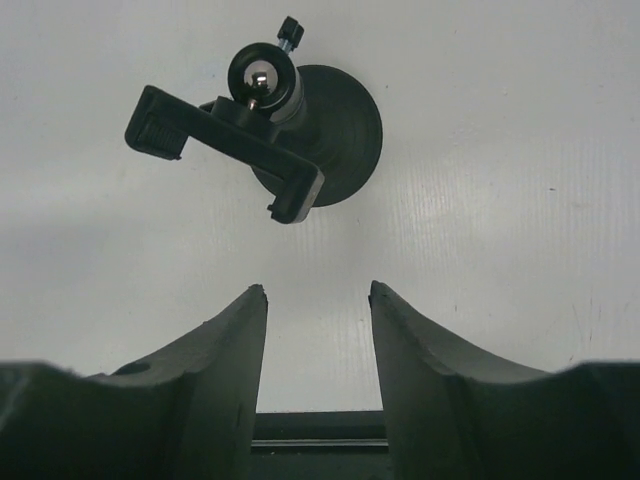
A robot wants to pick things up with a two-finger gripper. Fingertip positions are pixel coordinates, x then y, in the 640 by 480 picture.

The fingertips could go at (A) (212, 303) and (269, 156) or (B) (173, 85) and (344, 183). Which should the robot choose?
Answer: B

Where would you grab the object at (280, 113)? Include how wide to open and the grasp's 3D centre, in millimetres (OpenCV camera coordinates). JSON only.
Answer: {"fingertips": [[233, 183], [297, 35]], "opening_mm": 67, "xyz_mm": [-24, -57, 166]}

